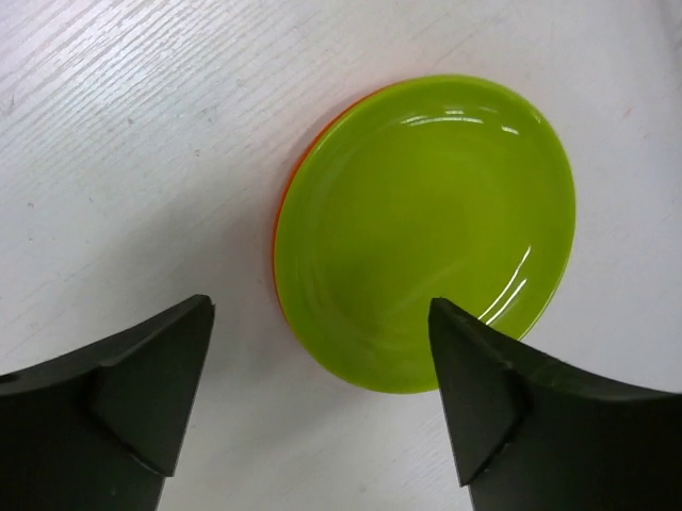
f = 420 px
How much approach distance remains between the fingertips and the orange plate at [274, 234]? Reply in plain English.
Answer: Only counting the approach direction, the orange plate at [274, 234] is forward of the fingertip plane by 0.042 metres.
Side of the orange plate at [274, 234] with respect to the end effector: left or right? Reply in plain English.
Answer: Measured against the claw, the orange plate at [274, 234] lies left.
